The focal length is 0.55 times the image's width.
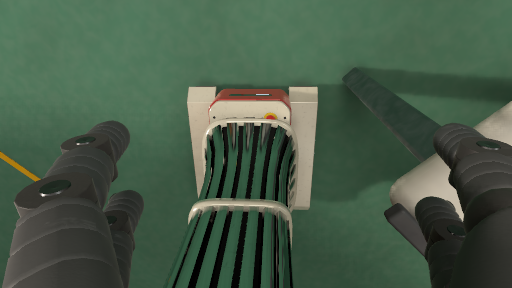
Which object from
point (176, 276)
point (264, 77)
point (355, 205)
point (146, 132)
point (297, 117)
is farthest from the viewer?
point (355, 205)

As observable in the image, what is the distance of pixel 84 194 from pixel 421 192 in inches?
15.20

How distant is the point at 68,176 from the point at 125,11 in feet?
3.91

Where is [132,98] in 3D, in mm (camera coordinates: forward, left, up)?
(1212, 519, 191)

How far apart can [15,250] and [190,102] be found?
1.04m

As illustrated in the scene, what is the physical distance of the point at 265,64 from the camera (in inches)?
44.15

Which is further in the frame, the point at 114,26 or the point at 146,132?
the point at 146,132

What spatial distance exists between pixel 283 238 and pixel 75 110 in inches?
43.66

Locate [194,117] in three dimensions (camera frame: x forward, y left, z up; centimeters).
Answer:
(109.2, 23.3, 10.0)

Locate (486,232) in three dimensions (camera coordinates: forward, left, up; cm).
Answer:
(6.0, -4.8, -1.8)

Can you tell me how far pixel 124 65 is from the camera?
1156 mm

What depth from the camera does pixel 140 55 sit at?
113.6 centimetres

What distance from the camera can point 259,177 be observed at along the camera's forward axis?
80.3 cm

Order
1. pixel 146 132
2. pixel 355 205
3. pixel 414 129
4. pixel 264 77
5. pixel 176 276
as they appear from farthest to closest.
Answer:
pixel 355 205
pixel 146 132
pixel 264 77
pixel 414 129
pixel 176 276

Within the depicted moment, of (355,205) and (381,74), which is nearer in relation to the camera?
(381,74)

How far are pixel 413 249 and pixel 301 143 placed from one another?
0.89m

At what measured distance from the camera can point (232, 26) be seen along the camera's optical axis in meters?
1.07

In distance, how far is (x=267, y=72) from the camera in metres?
1.13

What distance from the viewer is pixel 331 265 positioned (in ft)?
5.05

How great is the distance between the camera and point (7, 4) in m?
1.09

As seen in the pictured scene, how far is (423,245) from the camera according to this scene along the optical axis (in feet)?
1.17

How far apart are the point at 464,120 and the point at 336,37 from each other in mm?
631
